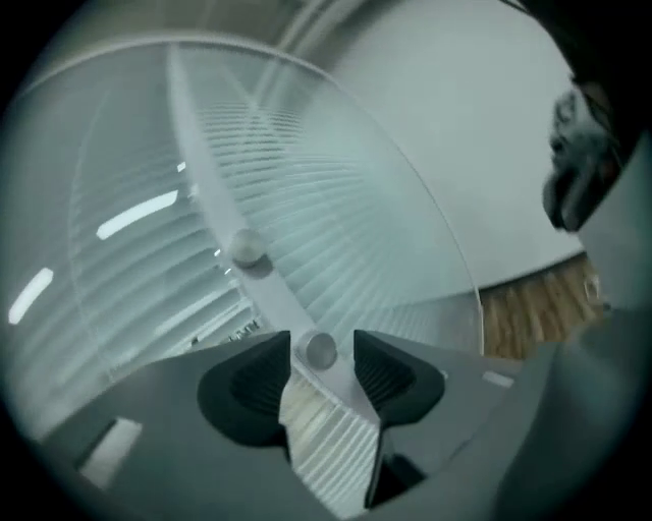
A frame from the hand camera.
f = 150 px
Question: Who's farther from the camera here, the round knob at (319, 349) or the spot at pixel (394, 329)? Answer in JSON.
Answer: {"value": "spot at pixel (394, 329)"}

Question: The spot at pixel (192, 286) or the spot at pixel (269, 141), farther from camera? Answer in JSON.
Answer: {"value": "spot at pixel (269, 141)"}

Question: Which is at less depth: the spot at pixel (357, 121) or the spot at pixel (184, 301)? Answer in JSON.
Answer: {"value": "spot at pixel (184, 301)"}

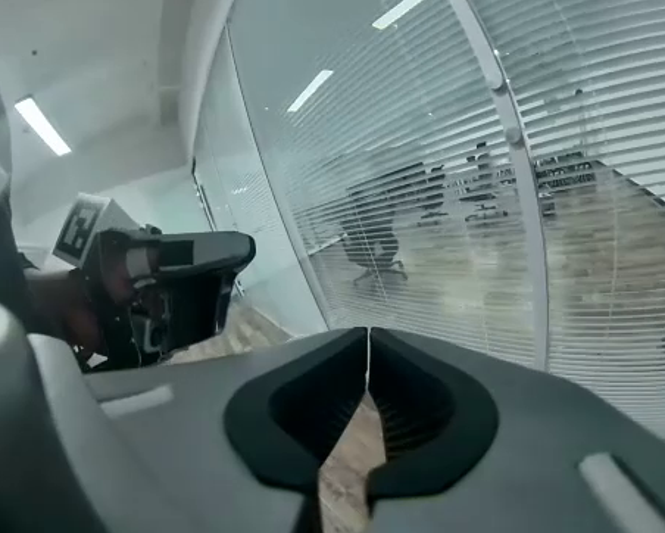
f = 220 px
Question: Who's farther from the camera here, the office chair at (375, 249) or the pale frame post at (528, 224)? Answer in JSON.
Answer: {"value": "office chair"}

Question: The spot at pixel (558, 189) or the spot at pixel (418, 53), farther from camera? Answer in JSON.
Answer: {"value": "spot at pixel (418, 53)"}

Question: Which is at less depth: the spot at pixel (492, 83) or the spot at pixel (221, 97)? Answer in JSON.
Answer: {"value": "spot at pixel (492, 83)"}

